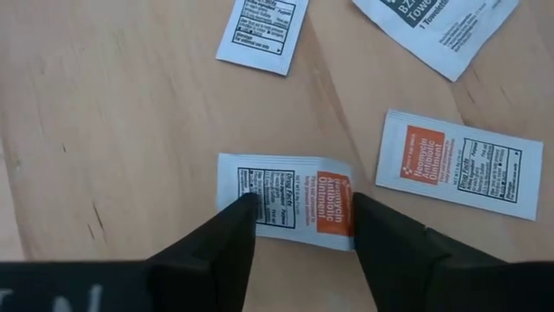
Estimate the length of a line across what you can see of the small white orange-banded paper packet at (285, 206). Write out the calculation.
Real size ≈ 3.2 cm
Edges: (284, 239), (287, 156)
Apparent size = √((287 − 284)² + (239 − 156)²) = 83 px
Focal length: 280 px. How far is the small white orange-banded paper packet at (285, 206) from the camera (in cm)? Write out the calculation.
Depth = focal length × real size / apparent size = 280 × 3.2 / 83 = 10.8 cm
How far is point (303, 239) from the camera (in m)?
0.106
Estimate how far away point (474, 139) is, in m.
0.112
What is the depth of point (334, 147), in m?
0.113
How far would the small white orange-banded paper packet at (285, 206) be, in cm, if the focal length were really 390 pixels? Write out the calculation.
Depth = focal length × real size / apparent size = 390 × 3.2 / 83 = 15.0 cm
